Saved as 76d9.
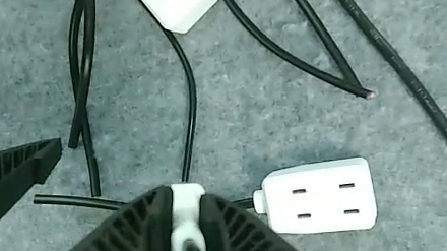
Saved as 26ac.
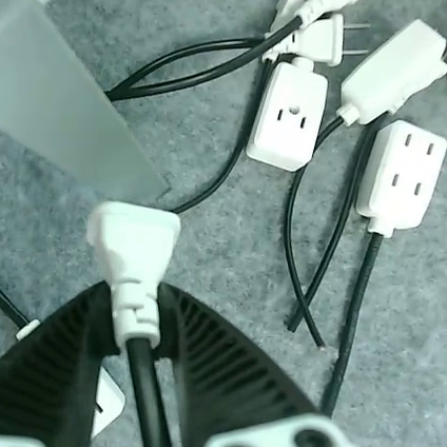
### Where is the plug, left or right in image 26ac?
right

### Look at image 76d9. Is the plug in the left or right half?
right

